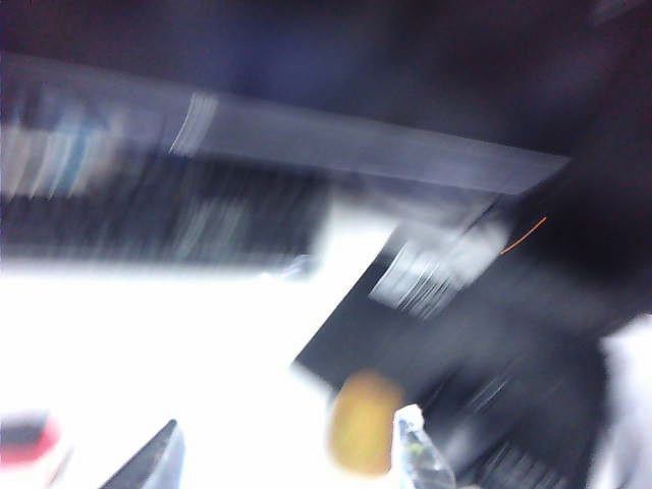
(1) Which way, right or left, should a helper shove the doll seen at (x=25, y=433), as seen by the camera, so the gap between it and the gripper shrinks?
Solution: Right
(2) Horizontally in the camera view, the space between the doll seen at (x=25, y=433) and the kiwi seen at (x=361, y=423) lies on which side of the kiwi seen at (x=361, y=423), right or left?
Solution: Left
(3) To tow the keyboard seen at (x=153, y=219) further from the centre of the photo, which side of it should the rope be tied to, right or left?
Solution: Left
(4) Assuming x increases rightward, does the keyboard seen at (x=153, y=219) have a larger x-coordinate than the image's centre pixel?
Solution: No
